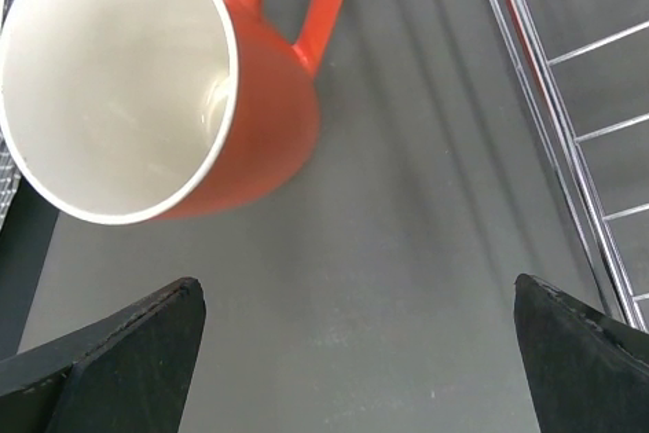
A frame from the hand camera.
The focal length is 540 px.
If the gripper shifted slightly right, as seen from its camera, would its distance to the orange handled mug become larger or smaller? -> larger
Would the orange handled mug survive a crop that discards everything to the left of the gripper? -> no
